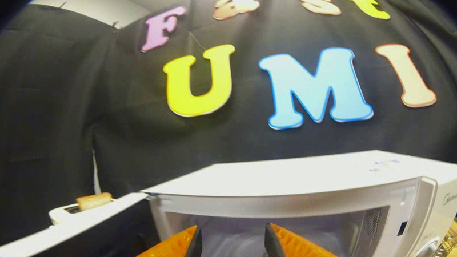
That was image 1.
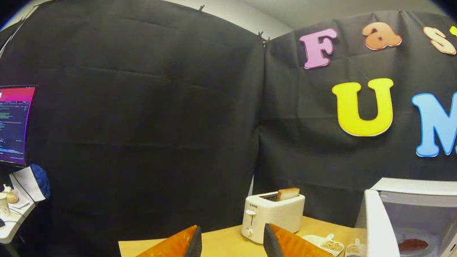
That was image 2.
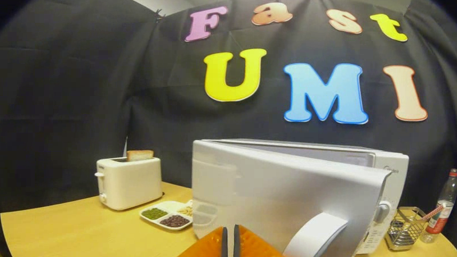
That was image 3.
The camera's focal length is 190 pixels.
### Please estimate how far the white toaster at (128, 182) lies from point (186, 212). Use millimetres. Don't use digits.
One hundred ninety-nine millimetres

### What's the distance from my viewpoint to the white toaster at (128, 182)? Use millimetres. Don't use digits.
Four hundred seventy-five millimetres

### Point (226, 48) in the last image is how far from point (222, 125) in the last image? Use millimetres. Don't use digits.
Four hundred fifty-four millimetres

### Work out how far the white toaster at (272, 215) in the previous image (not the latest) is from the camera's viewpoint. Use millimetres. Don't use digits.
Four hundred sixty-three millimetres

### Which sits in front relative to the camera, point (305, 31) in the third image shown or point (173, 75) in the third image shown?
Point (305, 31) in the third image shown

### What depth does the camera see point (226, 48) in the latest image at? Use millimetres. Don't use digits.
Eight hundred seventy-seven millimetres

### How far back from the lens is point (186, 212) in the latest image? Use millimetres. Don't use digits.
Four hundred sixty-six millimetres

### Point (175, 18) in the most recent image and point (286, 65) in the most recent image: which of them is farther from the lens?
Point (175, 18) in the most recent image

